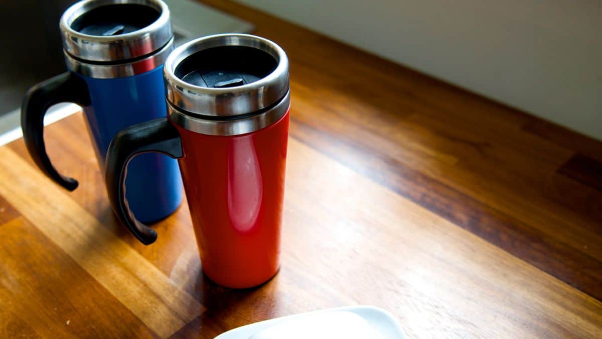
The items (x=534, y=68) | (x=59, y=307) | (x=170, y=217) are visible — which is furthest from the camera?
(x=534, y=68)

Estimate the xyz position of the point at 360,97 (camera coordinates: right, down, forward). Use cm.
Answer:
(9, -10, 80)

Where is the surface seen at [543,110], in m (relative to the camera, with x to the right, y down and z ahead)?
(0.34, -0.08, 0.76)

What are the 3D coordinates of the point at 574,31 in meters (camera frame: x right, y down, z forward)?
(0.34, -0.17, 0.69)

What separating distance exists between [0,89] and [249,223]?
0.61 metres

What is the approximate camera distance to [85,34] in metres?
0.49

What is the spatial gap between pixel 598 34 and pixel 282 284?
0.49 m

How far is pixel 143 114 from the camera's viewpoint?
53cm

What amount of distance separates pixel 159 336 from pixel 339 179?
11.0 inches

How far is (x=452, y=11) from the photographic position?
78cm

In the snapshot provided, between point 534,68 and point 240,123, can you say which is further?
point 534,68

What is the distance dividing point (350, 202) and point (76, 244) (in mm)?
301

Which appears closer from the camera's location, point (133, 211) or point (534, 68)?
point (133, 211)

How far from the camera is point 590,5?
0.67 m

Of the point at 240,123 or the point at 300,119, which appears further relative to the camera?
the point at 300,119

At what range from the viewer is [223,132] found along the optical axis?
1.36ft

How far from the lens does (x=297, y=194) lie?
0.64 m

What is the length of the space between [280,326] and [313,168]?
0.27m

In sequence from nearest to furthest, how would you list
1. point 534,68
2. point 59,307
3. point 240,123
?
point 240,123 → point 59,307 → point 534,68

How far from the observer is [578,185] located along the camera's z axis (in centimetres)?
66

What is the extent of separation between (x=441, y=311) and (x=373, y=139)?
0.27 meters

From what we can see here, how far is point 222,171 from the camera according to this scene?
442mm

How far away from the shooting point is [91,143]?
0.66 meters
